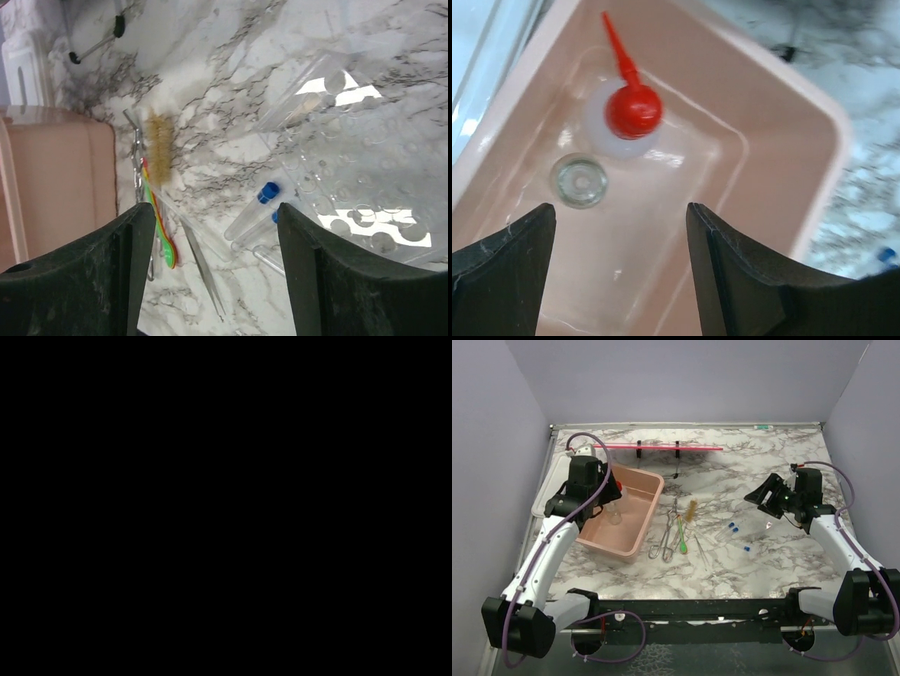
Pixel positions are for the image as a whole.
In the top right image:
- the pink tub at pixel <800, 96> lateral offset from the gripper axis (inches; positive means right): +4.6
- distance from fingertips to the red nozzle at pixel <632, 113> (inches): 2.4
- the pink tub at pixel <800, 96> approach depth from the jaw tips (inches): 3.7
